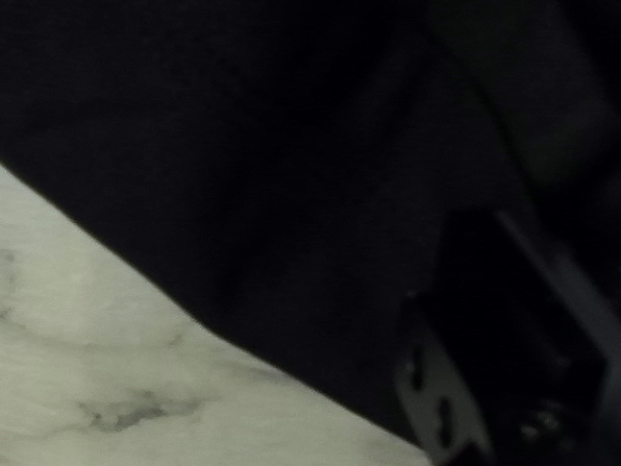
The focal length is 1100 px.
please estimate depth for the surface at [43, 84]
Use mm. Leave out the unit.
182
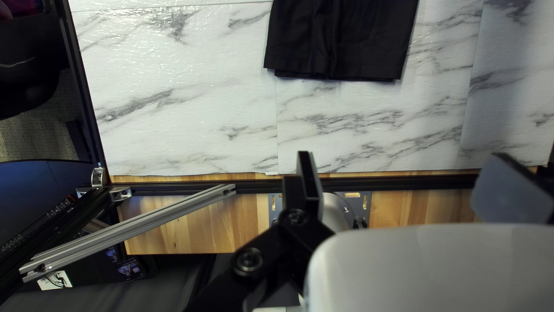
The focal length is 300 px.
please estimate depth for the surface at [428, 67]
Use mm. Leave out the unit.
473
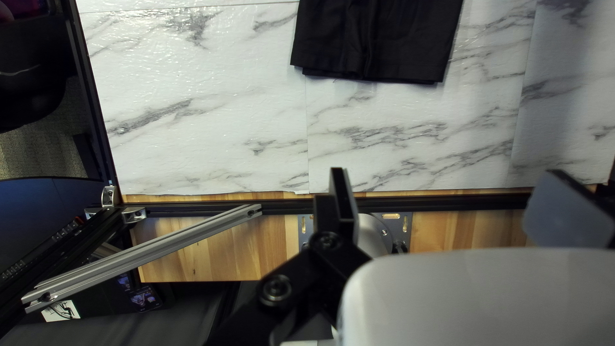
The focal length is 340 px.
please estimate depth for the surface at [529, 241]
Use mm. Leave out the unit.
562
